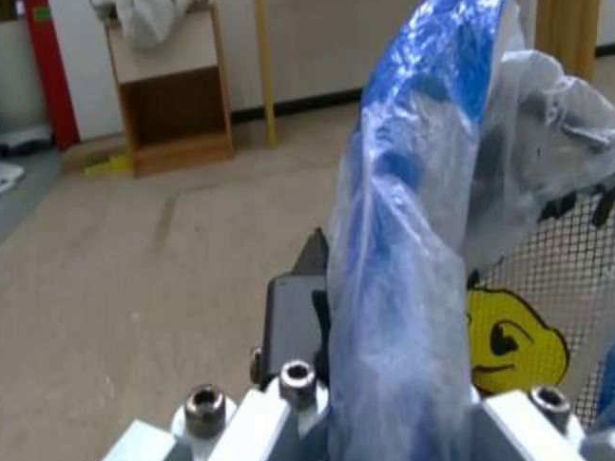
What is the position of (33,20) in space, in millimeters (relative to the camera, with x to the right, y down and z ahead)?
(-1272, -730, 2161)

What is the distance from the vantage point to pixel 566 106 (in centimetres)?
16.0

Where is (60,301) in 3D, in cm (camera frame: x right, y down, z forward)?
(-60.0, 13.0, 110.4)

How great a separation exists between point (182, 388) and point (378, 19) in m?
1.870

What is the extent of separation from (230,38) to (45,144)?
1.072 m

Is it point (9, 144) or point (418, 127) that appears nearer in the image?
point (418, 127)

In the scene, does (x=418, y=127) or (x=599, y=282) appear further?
(x=599, y=282)

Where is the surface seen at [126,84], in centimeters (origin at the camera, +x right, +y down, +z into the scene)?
(-71.3, -43.2, 184.0)

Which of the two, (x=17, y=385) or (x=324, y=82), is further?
(x=324, y=82)

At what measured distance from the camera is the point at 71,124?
2.280 m

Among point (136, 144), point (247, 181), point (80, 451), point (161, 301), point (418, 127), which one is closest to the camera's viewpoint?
point (418, 127)

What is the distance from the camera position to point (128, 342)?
0.928 meters

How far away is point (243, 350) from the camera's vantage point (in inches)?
34.00

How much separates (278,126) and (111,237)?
0.970m

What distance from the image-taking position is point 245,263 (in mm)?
1136

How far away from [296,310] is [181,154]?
1.789m

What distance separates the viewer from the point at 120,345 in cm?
92.5

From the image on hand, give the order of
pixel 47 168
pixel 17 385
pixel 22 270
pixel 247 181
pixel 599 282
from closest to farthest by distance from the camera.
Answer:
pixel 599 282 → pixel 17 385 → pixel 22 270 → pixel 247 181 → pixel 47 168

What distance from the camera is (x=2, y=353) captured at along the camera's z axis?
0.956 metres

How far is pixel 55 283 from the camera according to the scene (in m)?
1.182

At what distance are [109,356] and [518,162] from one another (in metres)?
0.892

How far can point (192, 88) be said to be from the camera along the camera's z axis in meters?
1.971

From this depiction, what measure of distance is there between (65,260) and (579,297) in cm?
136.0
